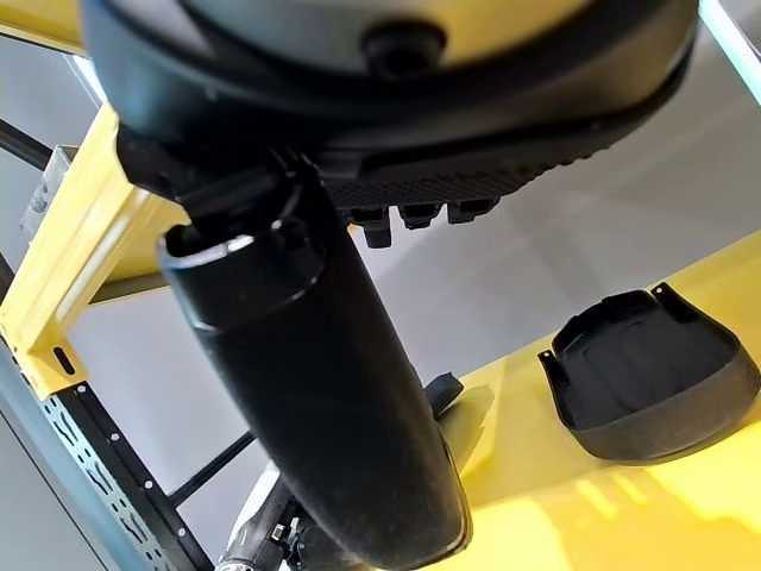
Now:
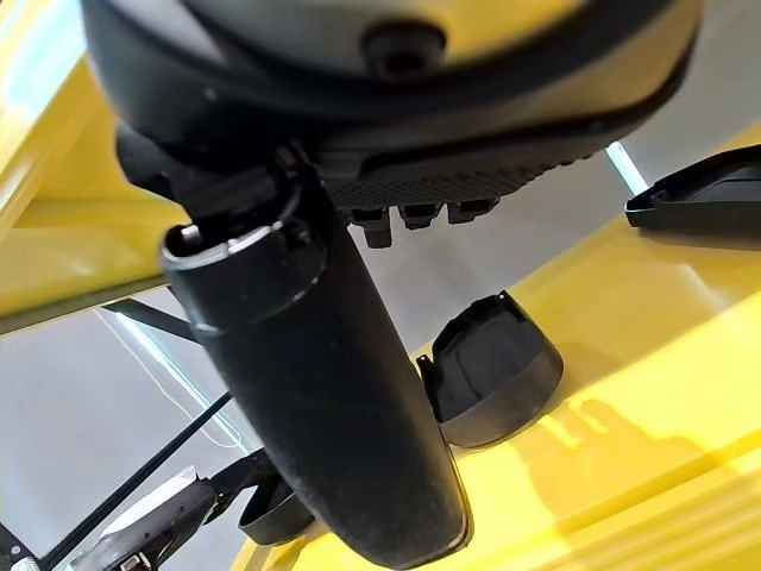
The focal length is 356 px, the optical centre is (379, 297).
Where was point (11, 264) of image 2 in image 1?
hidden
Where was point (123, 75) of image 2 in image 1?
on the gripper
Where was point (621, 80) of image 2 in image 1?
on the gripper
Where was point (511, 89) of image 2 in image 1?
on the gripper
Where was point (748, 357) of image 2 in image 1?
out of view
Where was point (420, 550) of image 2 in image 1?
on the gripper
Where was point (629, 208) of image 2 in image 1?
out of view
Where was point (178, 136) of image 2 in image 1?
on the gripper
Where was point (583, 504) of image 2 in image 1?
out of view
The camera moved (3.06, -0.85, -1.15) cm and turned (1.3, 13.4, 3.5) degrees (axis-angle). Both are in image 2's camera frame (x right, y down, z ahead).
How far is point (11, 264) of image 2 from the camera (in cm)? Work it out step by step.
Same point in image 1: hidden, so can't triangulate
Depth by eye ≈ 23.6 cm
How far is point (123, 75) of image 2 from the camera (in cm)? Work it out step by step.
Same point in image 1: it moves with the camera, so can't triangulate
Depth by eye ≈ 4.7 cm
